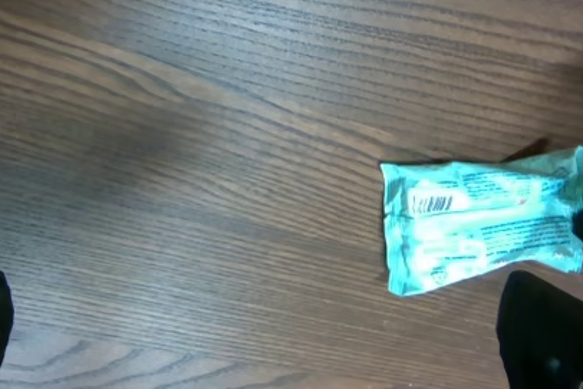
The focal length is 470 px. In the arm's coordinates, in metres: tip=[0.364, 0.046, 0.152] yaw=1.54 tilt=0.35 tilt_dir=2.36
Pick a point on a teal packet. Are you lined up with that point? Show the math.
Teal packet: pixel (480, 217)
Spot straight below the gripper: (173, 136)
Error right in the image ≈ 0.190 m
Error up in the image ≈ -0.058 m
Image right, in the arm's axes = (cos(yaw), sin(yaw)) = (cos(1.54), sin(1.54)) = (0.031, 1.000)
Image up, in the arm's axes = (-sin(yaw), cos(yaw)) = (-1.000, 0.031)
Move = error right × image right + error up × image up = 0.190 × (0.031, 1.000) + (-0.058) × (-1.000, 0.031) = (0.064, 0.188) m
New position = tip + move = (0.364, 0.046) + (0.064, 0.188) = (0.428, 0.234) m
Distance to move = √(0.064² + 0.188²) = 0.199 m
Lined up (within 0.02 m)? 0.199 ≥ 0.02, so no
